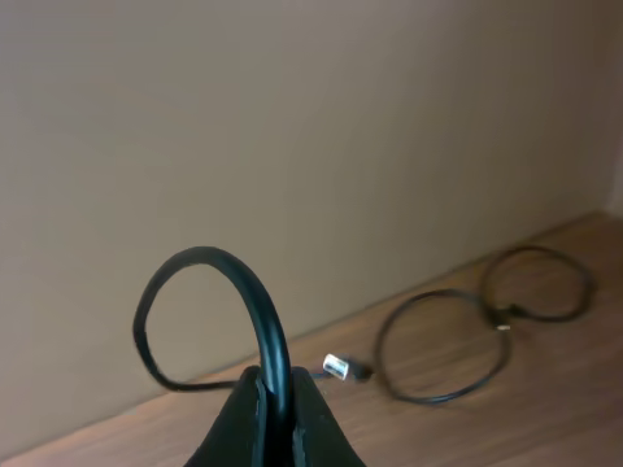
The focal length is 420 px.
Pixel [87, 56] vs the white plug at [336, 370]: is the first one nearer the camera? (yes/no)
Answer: yes
